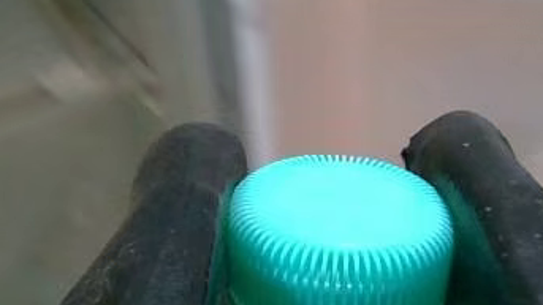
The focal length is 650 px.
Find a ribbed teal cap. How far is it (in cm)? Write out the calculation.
Position in the image: (339, 239)
Endpoints: (230, 263), (450, 263)
Apparent span = 450 - 230 = 220 px
Real span ≈ 2.6 cm
Depth = focal length × real span / apparent span = 650 × 2.6 / 220 = 7.7 cm
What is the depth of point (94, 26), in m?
0.467
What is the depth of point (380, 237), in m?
0.074
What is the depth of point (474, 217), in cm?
7.5
